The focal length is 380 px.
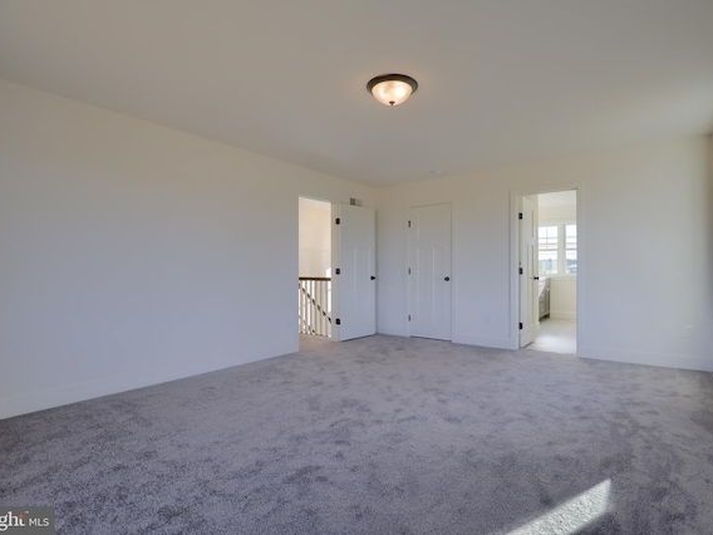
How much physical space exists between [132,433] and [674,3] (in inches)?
159

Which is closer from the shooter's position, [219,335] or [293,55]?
[293,55]

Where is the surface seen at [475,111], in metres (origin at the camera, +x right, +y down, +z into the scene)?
(1.02, -1.34, 3.20)

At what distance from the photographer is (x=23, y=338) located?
2920 millimetres

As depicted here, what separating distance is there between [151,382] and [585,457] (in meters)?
3.56

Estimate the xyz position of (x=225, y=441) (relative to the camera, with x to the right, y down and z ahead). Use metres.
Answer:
(-0.83, 1.11, 2.43)

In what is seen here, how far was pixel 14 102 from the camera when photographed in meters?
2.89

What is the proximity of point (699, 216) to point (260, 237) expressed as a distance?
15.7ft

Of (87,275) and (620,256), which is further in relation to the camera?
(620,256)

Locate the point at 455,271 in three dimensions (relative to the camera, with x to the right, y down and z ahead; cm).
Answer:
(145, 6, 546)

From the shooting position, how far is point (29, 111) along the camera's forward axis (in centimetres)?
296

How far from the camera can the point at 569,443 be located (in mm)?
2288

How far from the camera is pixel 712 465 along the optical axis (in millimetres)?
2010

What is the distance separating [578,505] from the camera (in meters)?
1.70

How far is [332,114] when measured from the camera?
334 centimetres

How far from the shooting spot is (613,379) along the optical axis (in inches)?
140

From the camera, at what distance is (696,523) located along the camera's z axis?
5.14 ft

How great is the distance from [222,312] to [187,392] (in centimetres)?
102

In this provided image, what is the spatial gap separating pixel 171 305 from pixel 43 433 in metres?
1.43

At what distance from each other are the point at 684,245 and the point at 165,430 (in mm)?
5142

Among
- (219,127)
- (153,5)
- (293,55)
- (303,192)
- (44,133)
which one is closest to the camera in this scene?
(153,5)

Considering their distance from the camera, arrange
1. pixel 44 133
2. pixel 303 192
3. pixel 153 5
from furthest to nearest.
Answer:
pixel 303 192 → pixel 44 133 → pixel 153 5

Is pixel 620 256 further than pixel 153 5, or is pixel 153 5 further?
pixel 620 256
